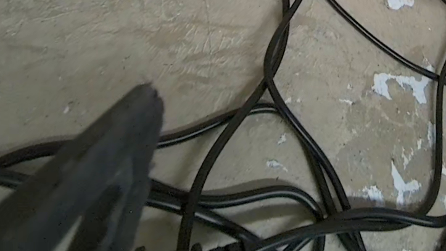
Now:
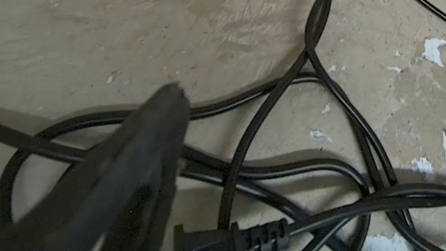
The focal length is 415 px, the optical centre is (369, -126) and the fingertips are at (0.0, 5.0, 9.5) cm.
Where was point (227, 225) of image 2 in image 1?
[187, 247]
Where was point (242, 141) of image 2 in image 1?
[200, 170]
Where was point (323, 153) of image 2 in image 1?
[279, 182]
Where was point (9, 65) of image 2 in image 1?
out of view
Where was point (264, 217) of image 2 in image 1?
[223, 241]
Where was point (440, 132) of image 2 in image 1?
[389, 161]
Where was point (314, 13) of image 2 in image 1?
[272, 47]
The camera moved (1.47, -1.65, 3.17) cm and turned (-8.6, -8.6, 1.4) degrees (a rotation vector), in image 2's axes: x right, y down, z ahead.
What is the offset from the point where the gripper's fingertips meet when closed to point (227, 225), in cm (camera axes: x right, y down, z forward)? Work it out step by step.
Same point in image 1: (187, 247)
Lens distortion: small
Without the rotation = (187, 247) rotated by (8.6, 8.6, -1.4) degrees = (279, 136)
Disparity in y = 136 − 225 = -89 px
Pixels from centre = 136 − (-126) = 262 px
Depth = (focal length × move down − pixels from centre × move ahead) ÷ disparity = (415 × (-1.65) − 262 × 3.17) ÷ (-89) = (-684.75 − 830.54) ÷ (-89) = -1515.29 ÷ (-89) = 17.0 cm
Right of the camera ≈ -5.8 cm
Down from the camera ≈ 13.5 cm
Offset = (right, down, depth) − fingertips = (-5.8, 13.5, 17.0) − (0.0, 5.0, 9.5) = (-5.8, 8.5, 7.5) cm
Is that point where the fingertips would close? no
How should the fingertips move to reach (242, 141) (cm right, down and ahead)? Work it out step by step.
Same point in image 1: (200, 170)
Lens distortion: small
Without the rotation = (200, 170) rotated by (8.6, 8.6, -1.4) degrees = (286, 77)
Disparity in y = 77 − 141 = -64 px
Pixels from centre = 77 − (-126) = 203 px
Depth = (focal length × move down − pixels from centre × move ahead) ÷ disparity = (415 × (-1.65) − 203 × 3.17) ÷ (-64) = (-684.75 − 643.51) ÷ (-64) = -1328.26 ÷ (-64) = 20.8 cm
Right of the camera ≈ -6.4 cm
Down from the camera ≈ 12.6 cm
Offset = (right, down, depth) − fingertips = (-6.4, 12.6, 20.8) − (0.0, 5.0, 9.5) = (-6.4, 7.6, 11.3) cm
Is that point where the fingertips would close? no
